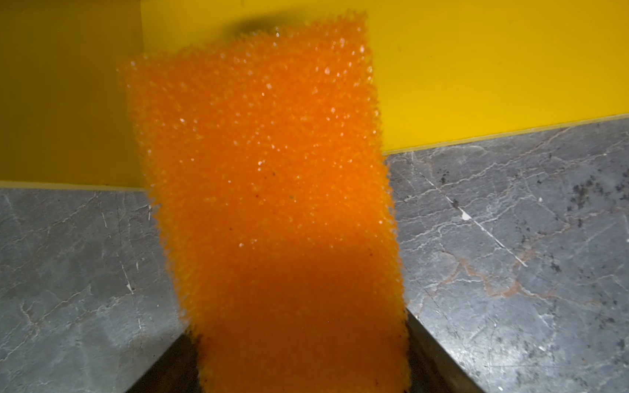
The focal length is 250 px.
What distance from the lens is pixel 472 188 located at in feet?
0.433

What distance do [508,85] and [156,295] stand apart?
8.41 inches

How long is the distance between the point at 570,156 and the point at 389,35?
0.351 feet

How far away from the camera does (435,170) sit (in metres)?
0.133

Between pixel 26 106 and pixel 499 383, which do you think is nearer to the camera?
pixel 26 106

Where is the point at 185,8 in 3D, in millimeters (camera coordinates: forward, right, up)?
(130, -72, 98)

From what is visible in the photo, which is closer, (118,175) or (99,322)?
(118,175)

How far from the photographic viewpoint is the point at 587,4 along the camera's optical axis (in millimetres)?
117

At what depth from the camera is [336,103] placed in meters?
0.065

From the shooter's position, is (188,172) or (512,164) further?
(512,164)

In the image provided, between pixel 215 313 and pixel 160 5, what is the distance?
6.19 inches

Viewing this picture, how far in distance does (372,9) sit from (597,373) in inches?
7.78

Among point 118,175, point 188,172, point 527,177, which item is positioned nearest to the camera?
point 188,172

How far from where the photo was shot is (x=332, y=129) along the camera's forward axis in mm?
66

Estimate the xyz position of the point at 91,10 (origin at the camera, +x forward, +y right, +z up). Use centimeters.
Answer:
(10.0, -9.8, 7.6)

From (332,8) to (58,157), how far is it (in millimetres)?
134

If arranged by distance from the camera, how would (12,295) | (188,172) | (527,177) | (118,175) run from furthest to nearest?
(12,295)
(527,177)
(118,175)
(188,172)

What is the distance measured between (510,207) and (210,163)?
0.472ft

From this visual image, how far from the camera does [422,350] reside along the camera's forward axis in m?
0.073

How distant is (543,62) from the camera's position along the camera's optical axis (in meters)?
0.119

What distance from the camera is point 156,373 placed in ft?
0.210

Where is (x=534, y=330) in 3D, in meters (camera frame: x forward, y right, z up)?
(0.130, 0.108, -0.061)

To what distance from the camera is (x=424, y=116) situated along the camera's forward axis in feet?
0.402
